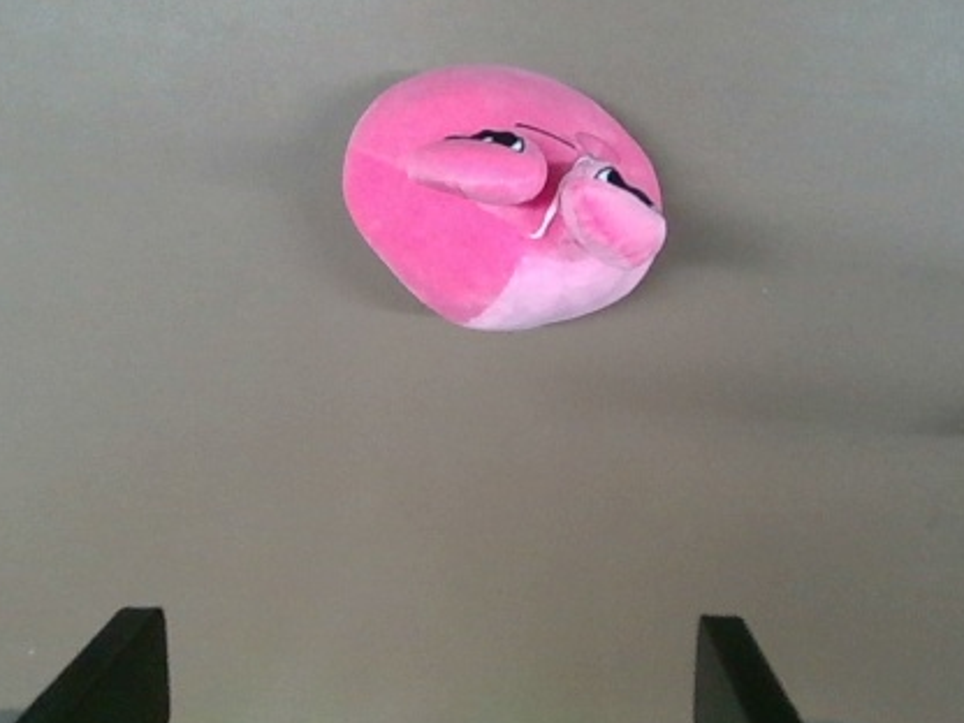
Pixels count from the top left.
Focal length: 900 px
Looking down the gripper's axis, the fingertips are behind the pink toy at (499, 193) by 247 millimetres.
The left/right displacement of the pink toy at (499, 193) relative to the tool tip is 14 millimetres to the right.
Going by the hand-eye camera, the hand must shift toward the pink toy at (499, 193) up.
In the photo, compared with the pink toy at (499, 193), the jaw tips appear lower.
